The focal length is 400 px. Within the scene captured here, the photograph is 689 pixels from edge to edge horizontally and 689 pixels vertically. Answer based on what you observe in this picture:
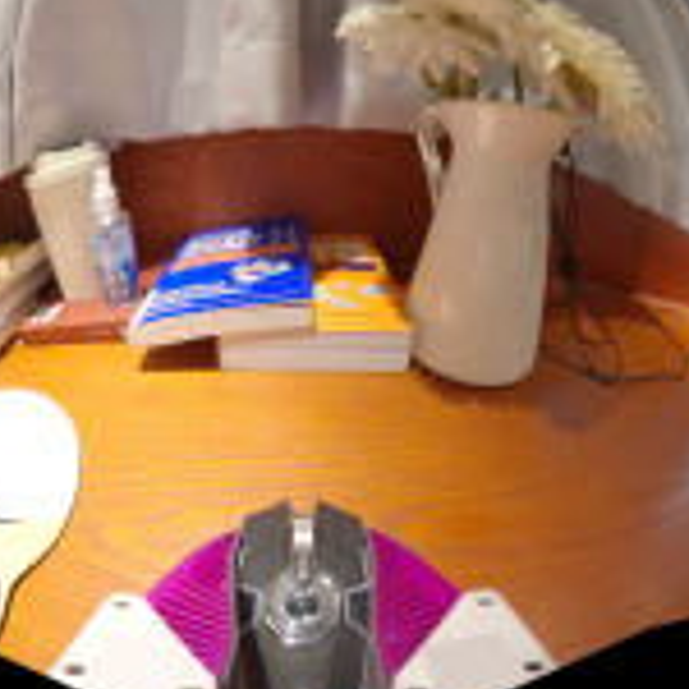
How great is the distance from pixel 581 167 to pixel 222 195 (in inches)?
16.77

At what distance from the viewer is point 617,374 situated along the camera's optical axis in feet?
1.131

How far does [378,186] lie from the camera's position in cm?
45.4

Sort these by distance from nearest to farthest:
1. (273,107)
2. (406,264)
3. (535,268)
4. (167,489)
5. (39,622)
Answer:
(39,622)
(167,489)
(273,107)
(535,268)
(406,264)

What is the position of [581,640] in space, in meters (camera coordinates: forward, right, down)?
(0.140, 0.138, 0.153)

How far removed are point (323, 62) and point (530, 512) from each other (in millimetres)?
387

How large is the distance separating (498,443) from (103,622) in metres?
0.261

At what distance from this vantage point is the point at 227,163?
1.363 ft

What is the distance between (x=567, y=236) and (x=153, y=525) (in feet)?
1.314

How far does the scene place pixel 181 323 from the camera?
0.928 feet

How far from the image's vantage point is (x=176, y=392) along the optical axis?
287 millimetres

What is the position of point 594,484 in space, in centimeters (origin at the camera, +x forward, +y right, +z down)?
(23.3, 18.4, 9.3)

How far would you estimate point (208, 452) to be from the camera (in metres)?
0.242

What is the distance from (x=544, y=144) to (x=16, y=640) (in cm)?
43.9

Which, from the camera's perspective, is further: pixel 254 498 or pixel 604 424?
pixel 604 424

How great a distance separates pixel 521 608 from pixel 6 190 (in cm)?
68.5

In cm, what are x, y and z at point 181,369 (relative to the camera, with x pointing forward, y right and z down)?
(31.1, -13.3, 1.9)

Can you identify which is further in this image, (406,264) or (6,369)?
(406,264)

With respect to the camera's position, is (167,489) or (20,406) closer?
(167,489)

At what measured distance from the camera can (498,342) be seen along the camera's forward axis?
11.59 inches

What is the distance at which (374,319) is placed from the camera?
1.048ft

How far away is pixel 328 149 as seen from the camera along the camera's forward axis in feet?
1.391

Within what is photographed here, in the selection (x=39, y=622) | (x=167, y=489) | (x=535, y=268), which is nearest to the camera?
(x=39, y=622)
